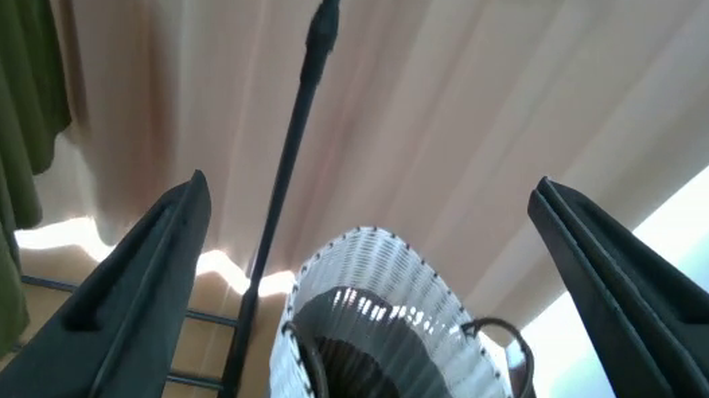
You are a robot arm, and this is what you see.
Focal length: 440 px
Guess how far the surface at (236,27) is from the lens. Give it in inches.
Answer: 27.9 in
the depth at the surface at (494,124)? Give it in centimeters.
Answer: 86.0 cm
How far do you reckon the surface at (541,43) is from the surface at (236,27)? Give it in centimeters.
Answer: 51.5 cm
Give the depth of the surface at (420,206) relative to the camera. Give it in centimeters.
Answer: 100.4 cm
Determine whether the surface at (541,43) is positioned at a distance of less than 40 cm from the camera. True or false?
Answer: false
